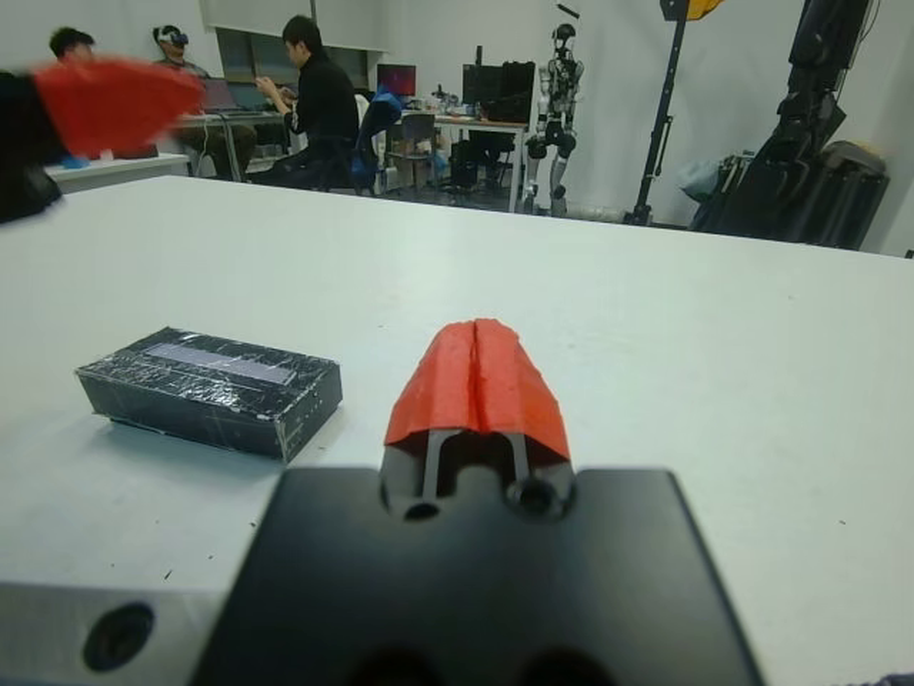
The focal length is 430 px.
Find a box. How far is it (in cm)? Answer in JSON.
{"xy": [209, 389], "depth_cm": 20.2}
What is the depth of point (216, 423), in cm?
19.8
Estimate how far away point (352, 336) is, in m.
0.31
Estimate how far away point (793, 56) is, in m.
1.29
